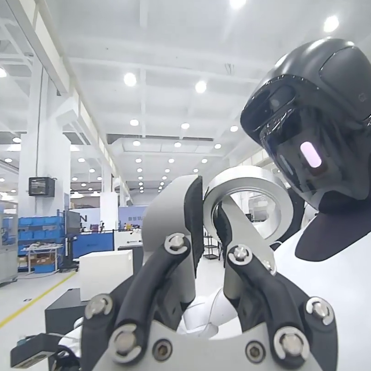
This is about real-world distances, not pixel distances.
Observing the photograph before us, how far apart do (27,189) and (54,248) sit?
1653mm

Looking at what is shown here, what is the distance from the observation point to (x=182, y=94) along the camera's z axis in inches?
246.20

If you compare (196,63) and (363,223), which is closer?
(363,223)

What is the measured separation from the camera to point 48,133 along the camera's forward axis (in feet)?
19.939

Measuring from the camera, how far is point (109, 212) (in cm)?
761.6

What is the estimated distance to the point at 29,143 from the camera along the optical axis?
18.988 feet

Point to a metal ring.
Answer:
[244, 175]

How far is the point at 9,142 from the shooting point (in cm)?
671.5

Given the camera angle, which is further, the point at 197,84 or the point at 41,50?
the point at 197,84

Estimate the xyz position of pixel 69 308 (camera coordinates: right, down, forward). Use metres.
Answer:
(-0.586, 0.617, 1.101)

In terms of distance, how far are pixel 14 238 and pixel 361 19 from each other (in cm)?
904.7

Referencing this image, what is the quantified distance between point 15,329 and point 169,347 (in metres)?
4.062

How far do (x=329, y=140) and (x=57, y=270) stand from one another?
7.091 m

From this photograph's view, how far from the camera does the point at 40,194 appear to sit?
5842 mm

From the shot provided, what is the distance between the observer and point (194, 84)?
588.0 cm

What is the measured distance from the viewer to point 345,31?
4.318 meters

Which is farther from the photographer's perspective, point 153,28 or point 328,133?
point 153,28

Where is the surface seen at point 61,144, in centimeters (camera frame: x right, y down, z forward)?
(-342.6, -112.3, 638.4)
